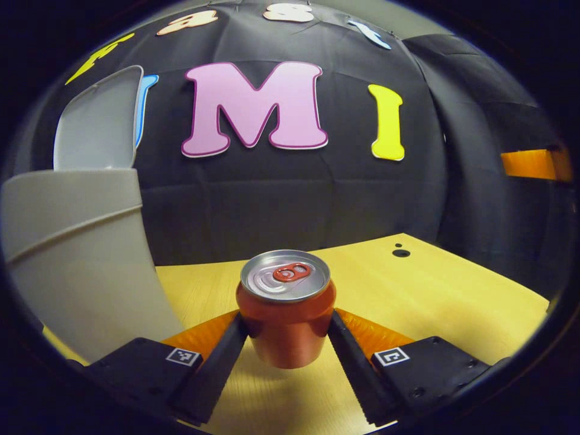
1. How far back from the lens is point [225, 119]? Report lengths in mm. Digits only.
381
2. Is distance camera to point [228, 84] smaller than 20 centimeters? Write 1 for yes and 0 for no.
0
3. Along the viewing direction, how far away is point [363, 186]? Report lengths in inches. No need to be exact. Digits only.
21
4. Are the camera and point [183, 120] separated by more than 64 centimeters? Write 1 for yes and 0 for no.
0
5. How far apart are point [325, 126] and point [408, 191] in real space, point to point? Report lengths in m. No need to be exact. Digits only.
0.39
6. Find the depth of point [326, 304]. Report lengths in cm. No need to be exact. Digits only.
10
